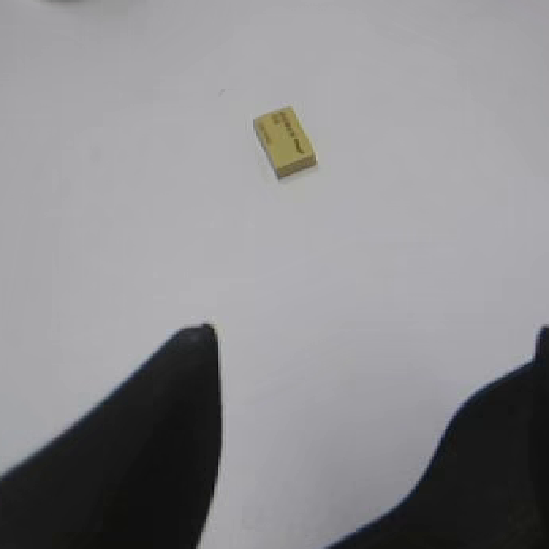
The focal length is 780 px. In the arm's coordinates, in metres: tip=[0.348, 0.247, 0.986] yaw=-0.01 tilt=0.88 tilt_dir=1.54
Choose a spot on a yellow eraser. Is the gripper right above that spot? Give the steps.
Yellow eraser: pixel (280, 132)
Spot straight below the gripper: (348, 524)
Offset right in the picture: about -0.037 m
Offset up in the picture: about 0.176 m
Picture right, in the arm's axes = (cos(yaw), sin(yaw)) = (cos(-0.01), sin(-0.01)) = (1.000, -0.010)
Picture up, in the arm's axes = (-sin(yaw), cos(yaw)) = (0.010, 1.000)
Move = offset right * picture right + offset up * picture up = -0.037 * (1.000, -0.010) + 0.176 * (0.010, 1.000) = (-0.035, 0.176) m
Target = tip + move = (0.348, 0.247) + (-0.035, 0.176) = (0.313, 0.423) m
Distance to move = sqrt((-0.035)^2 + 0.176^2) = 0.179 m
Lined up (within 0.02 m)? 0.179 >= 0.02, so no
